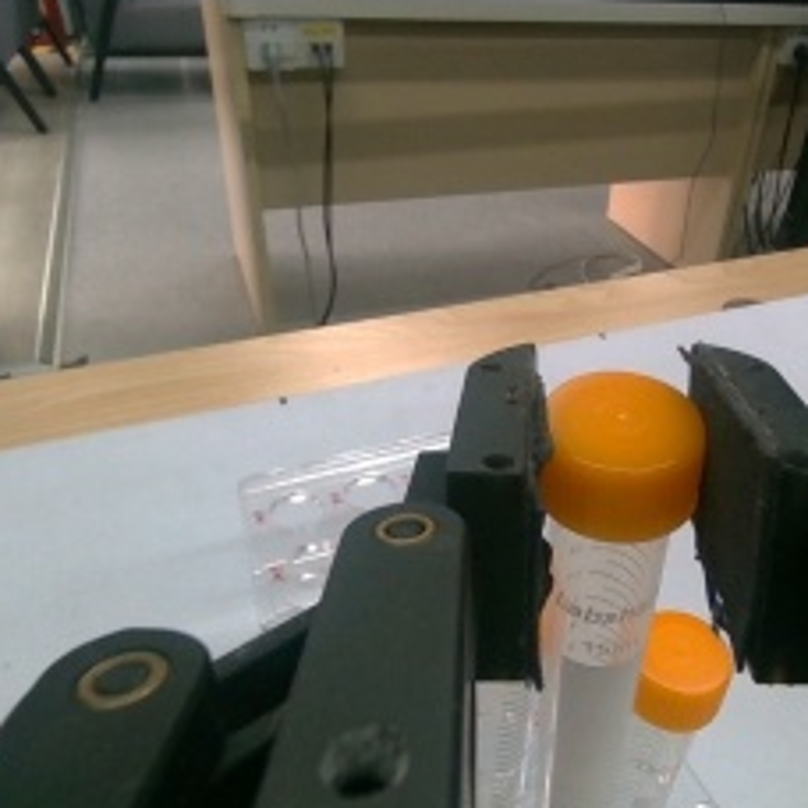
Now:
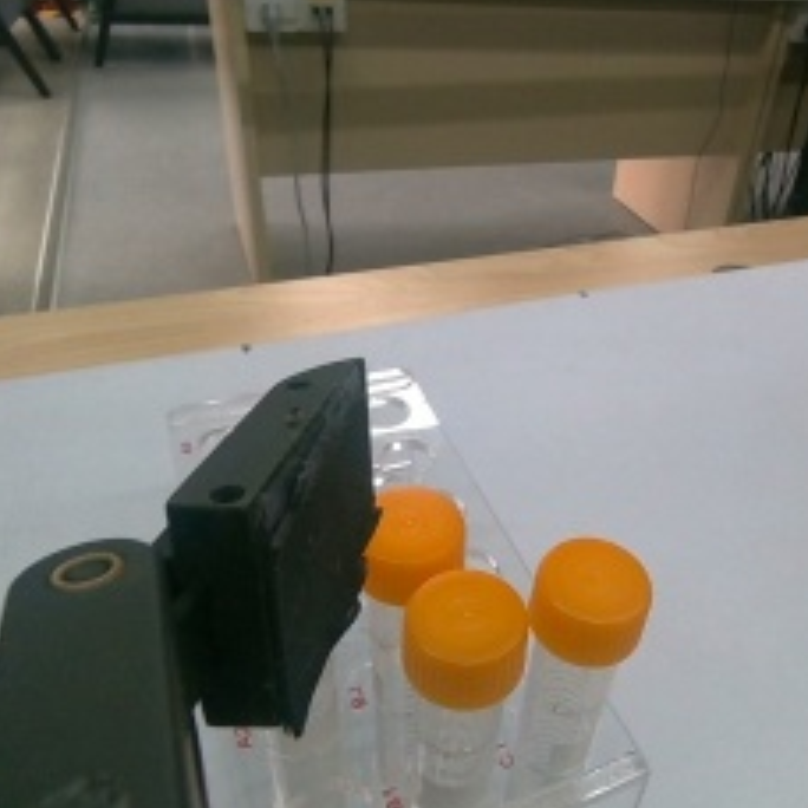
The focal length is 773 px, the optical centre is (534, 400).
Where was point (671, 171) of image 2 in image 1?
[665, 193]
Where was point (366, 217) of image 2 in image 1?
[365, 245]
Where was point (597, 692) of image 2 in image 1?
[676, 753]
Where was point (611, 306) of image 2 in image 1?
[629, 347]
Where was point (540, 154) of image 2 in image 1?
[537, 180]
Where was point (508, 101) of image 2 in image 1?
[505, 129]
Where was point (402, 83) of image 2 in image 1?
[400, 115]
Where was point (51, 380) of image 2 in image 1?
[99, 439]
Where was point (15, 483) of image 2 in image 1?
[75, 544]
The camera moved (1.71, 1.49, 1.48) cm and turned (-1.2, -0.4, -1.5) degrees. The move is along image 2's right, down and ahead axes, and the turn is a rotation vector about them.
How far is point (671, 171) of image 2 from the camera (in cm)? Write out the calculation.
Same point in image 1: (665, 193)
Lens distortion: small
Corrected for the turn = (665, 193) rotated by (1.2, 0.4, 1.5) degrees = (677, 179)
Shift in y = 179 - 171 = 8 px, too small to triangulate
Depth by eye ≈ 213.7 cm
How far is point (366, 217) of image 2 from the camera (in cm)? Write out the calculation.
Same point in image 1: (365, 245)
Lens distortion: small
Corrected for the turn = (365, 245) rotated by (1.2, 0.4, 1.5) degrees = (374, 224)
Shift in x = 374 - 366 = 8 px, too small to triangulate
Depth by eye ≈ 212.1 cm
